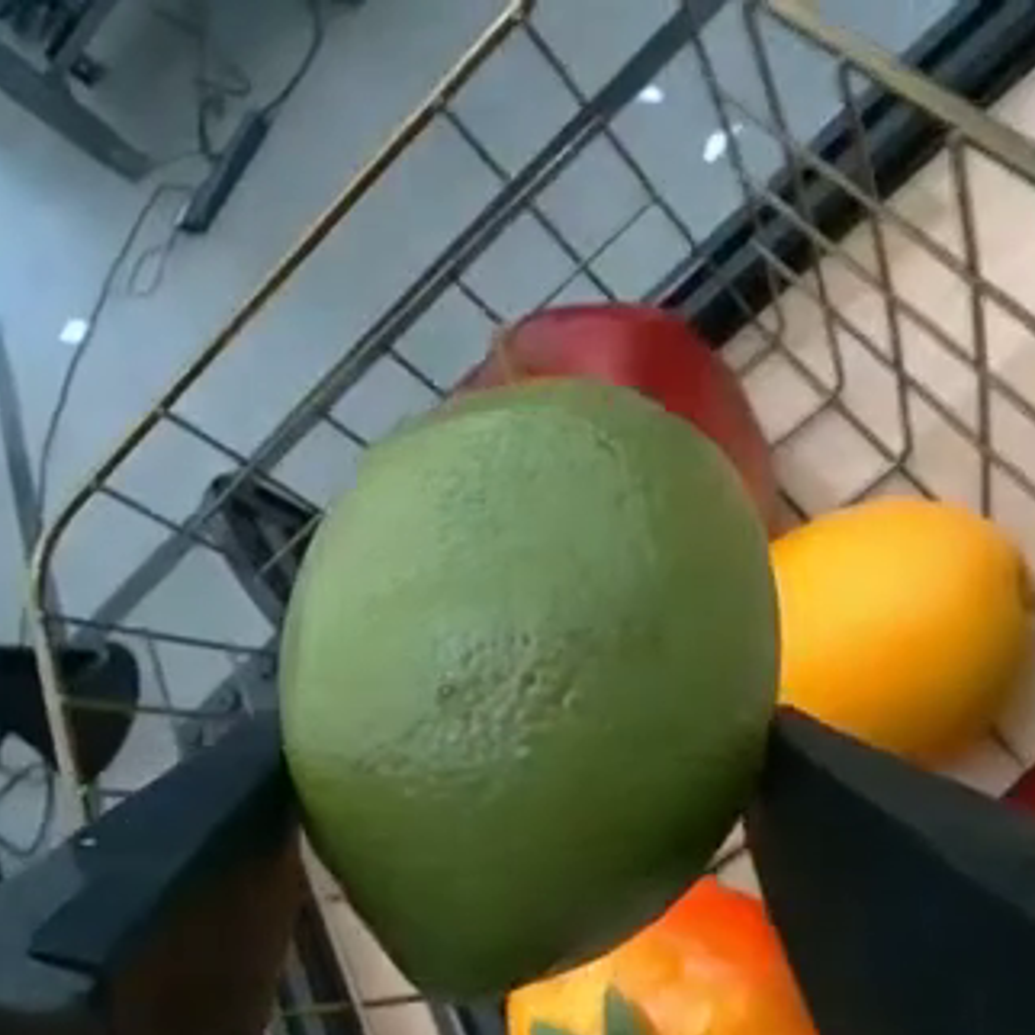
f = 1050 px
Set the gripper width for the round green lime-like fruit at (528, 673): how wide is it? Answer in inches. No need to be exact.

2 in

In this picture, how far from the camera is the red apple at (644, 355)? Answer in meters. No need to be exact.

0.24 m

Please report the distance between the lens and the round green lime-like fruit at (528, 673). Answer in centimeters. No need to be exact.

8 cm

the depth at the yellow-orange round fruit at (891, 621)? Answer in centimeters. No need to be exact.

21 cm

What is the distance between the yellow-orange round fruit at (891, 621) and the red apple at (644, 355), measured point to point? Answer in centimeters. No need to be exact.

8 cm

